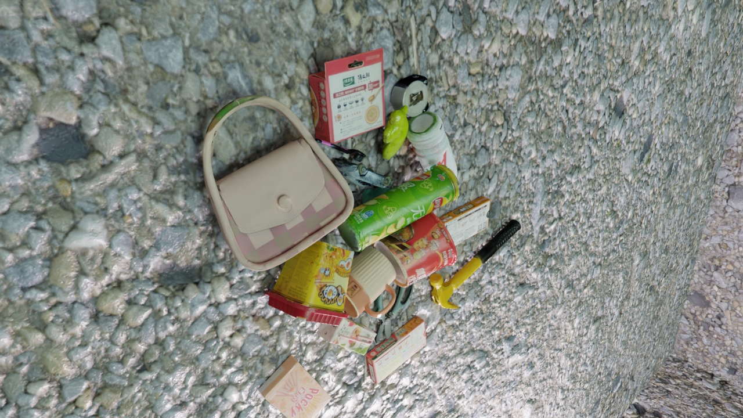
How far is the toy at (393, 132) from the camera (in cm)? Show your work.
Edge pixels: (403, 106), (389, 159)
Physical span across the view ~ 9.3 cm
Apparent span = sqrt((403 - 389)**2 + (159 - 106)**2) = 55 px
Focal length ~ 530 px
Distance from the camera = focal length * physical span / apparent span = 530 * 9.3 / 55 = 89.6 cm
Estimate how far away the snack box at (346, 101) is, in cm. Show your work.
Edge pixels: (346, 57), (346, 139)
Physical span across the view ~ 12.7 cm
Apparent span = 139 - 57 = 82 px
Distance from the camera = focal length * physical span / apparent span = 530 * 12.7 / 82 = 82.1 cm
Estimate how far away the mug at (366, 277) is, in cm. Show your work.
Edge pixels: (369, 246), (358, 316)
Physical span across the view ~ 12.6 cm
Apparent span = sqrt((369 - 358)**2 + (316 - 246)**2) = 71 px
Distance from the camera = focal length * physical span / apparent span = 530 * 12.6 / 71 = 94.1 cm
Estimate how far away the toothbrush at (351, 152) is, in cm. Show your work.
Edge pixels: (315, 139), (365, 157)
Physical span across the view ~ 8.1 cm
Apparent span = sqrt((365 - 315)**2 + (157 - 139)**2) = 53 px
Distance from the camera = focal length * physical span / apparent span = 530 * 8.1 / 53 = 81.0 cm
